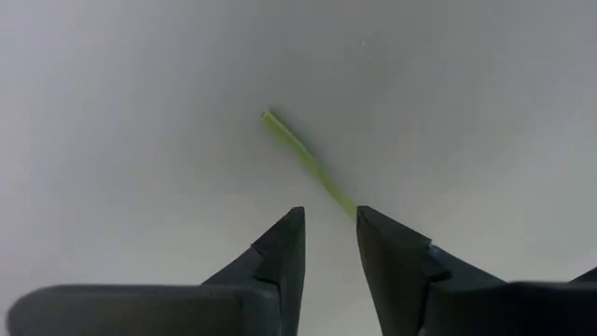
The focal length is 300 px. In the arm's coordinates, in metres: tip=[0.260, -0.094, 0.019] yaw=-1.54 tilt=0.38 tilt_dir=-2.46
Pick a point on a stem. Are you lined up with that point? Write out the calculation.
Stem: at (298, 153)
Where the gripper would land: (310, 180)
Error right in the picture ≈ -0.006 m
Error up in the picture ≈ 0.015 m
Picture right, in the arm's axes = (cos(yaw), sin(yaw)) = (cos(-1.54), sin(-1.54)) = (0.031, -1.000)
Picture up, in the arm's axes = (-sin(yaw), cos(yaw)) = (1.000, 0.031)
Move = error right * picture right + error up * picture up = -0.006 * (0.031, -1.000) + 0.015 * (1.000, 0.031) = (0.015, 0.006) m
Goal = tip + move = (0.260, -0.094) + (0.015, 0.006) = (0.275, -0.088) m
Length of the move = sqrt(0.015^2 + 0.006^2) = 0.016 m
Lined up (within 0.02 m)? 0.016 < 0.02, so yes
